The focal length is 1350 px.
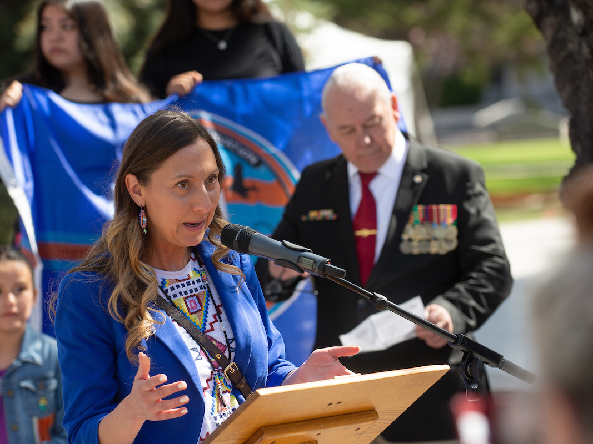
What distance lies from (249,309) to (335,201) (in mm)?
2389

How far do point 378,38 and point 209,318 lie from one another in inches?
1442

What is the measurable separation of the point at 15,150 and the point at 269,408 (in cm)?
502

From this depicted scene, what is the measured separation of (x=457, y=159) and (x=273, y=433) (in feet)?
11.2

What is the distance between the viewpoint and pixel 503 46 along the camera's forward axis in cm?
3367

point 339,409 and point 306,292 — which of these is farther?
point 306,292

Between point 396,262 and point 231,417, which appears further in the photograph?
point 396,262

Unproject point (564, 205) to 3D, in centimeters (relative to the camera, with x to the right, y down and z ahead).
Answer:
(33, -2, 165)

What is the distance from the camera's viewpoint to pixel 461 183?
6.46 metres

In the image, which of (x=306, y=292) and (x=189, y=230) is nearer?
(x=189, y=230)

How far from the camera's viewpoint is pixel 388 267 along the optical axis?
6.37m

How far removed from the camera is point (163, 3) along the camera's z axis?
18320 mm

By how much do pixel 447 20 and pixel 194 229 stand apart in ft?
88.7

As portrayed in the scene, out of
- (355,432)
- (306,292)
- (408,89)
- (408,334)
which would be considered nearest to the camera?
(355,432)

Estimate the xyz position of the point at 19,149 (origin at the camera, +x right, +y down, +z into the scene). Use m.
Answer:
(-1.63, -0.43, 7.97)

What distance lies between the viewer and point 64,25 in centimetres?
828

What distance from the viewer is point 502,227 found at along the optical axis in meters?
25.6

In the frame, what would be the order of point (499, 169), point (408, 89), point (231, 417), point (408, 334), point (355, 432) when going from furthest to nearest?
point (499, 169) → point (408, 89) → point (408, 334) → point (355, 432) → point (231, 417)

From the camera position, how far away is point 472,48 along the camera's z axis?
3582 centimetres

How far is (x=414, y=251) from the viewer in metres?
6.38

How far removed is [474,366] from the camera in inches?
168

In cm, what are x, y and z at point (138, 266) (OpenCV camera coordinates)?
(-49, 14, 416)

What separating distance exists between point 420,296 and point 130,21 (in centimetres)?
1173
